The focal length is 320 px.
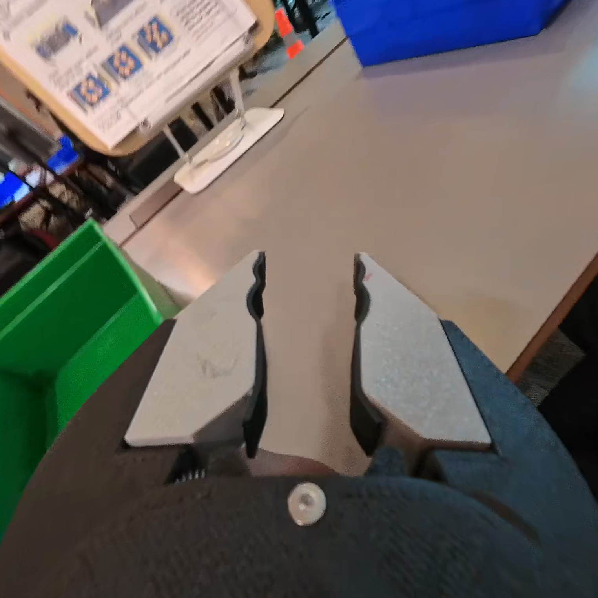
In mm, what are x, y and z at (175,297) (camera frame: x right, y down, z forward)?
(-148, -3, 386)

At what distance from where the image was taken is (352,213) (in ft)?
1.027

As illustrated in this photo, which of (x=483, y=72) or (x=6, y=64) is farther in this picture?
(x=6, y=64)

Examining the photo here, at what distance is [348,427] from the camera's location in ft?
0.658

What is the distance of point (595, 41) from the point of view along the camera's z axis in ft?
0.901

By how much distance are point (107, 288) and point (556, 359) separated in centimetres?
99.6

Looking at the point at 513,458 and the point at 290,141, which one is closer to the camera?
the point at 513,458

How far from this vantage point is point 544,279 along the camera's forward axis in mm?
188

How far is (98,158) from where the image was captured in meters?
1.769

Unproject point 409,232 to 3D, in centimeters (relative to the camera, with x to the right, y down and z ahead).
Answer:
(9.4, -5.7, 26.1)

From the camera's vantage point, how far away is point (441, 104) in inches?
13.45

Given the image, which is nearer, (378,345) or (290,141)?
(378,345)

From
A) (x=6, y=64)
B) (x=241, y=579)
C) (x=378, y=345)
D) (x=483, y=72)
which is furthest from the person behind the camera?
(x=6, y=64)

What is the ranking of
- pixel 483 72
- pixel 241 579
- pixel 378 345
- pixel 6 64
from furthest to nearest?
pixel 6 64, pixel 483 72, pixel 378 345, pixel 241 579

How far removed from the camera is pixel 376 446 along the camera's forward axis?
0.075m

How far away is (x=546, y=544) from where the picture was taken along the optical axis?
0.162 feet

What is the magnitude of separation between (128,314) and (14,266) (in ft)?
6.225

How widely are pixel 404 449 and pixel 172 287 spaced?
1.259ft

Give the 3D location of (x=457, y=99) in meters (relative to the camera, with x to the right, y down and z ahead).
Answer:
(0.174, -0.220, 0.331)

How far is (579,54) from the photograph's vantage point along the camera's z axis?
0.277m

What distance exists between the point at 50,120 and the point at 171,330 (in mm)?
4387

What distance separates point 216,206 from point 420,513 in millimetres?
484

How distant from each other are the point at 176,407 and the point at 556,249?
0.232 m
